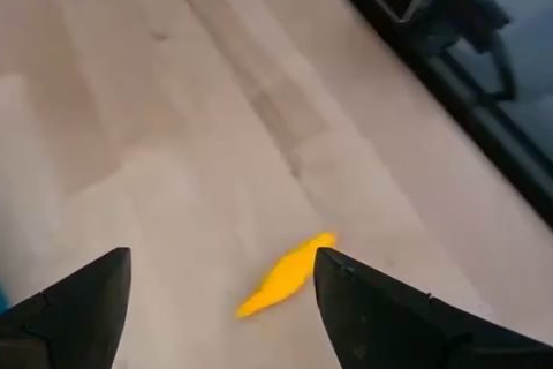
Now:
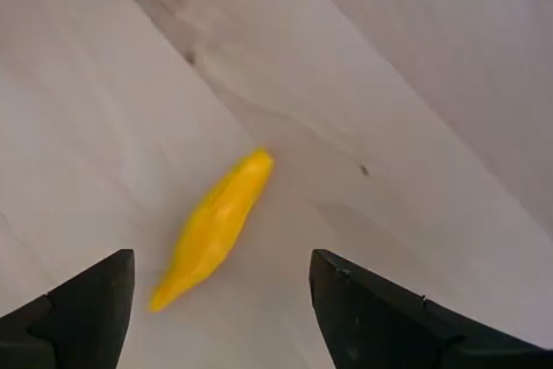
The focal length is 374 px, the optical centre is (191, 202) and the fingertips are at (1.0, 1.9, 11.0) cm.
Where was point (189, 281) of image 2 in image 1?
[266, 302]
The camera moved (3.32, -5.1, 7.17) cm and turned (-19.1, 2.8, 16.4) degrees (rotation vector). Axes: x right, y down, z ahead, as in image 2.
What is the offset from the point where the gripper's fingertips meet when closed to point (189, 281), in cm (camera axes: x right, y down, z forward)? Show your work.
Match in image 1: (266, 302)
Lens distortion: small
Corrected for the turn = (266, 302) rotated by (19.1, -2.8, -16.4) degrees = (253, 155)
Shift in y = 155 − 281 = -126 px
Pixels from centre = 155 − 202 = -47 px
Depth = (focal length × move down − pixels from centre × move ahead) ÷ shift = (374 × (-5.1) − (-47) × 7.17) ÷ (-126) = (-1907.4 − (-336.99)) ÷ (-126) = -1570.41 ÷ (-126) = 12.5 cm
Right of the camera = (x − centre x) × depth ÷ focal length = (189 − 191) × 12.5 ÷ 374 = -0.1 cm
Down from the camera = (y − centre y) × depth ÷ focal length = (281 − 202) × 12.5 ÷ 374 = 2.6 cm
From the fingertips = (right, down, depth) − fingertips = (-0.1, 2.6, 12.5) − (1.0, 1.9, 11.0) = (-1.1, 0.7, 1.5) cm
Between the fingers? maybe
